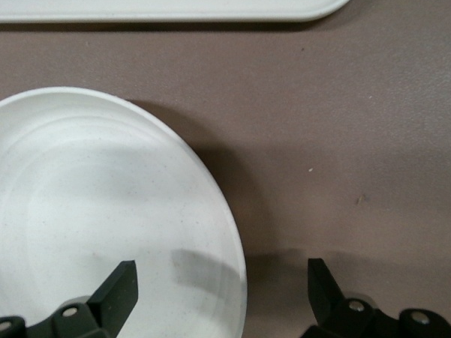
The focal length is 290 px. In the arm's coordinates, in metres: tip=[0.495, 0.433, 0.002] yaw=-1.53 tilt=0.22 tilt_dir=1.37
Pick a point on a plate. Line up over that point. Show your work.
Plate: pixel (103, 188)
Going straight down, the gripper lands at: (222, 264)
Offset right in the image ≈ -0.076 m
Offset up in the image ≈ 0.042 m
Image right, in the arm's axes = (cos(yaw), sin(yaw)) = (cos(-1.53), sin(-1.53)) = (0.041, -0.999)
Image up, in the arm's axes = (-sin(yaw), cos(yaw)) = (0.999, 0.041)
Move = offset right * image right + offset up * image up = -0.076 * (0.041, -0.999) + 0.042 * (0.999, 0.041) = (0.039, 0.078) m
Goal = tip + move = (0.495, 0.433) + (0.039, 0.078) = (0.534, 0.511) m
Distance to move = sqrt(0.039^2 + 0.078^2) = 0.087 m
Lined up before moving (within 0.02 m)? 0.087 >= 0.02, so no
